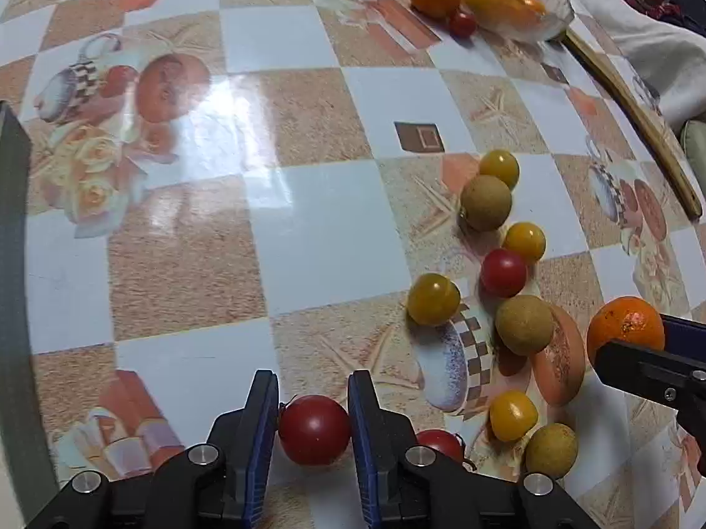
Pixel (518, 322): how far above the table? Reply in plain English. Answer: Measured up from the table, pixel (518, 322) is at 19 mm.
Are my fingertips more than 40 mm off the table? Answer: no
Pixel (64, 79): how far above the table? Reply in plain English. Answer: Pixel (64, 79) is 0 mm above the table.
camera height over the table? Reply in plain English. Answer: The lens's height over the table is 152 mm.
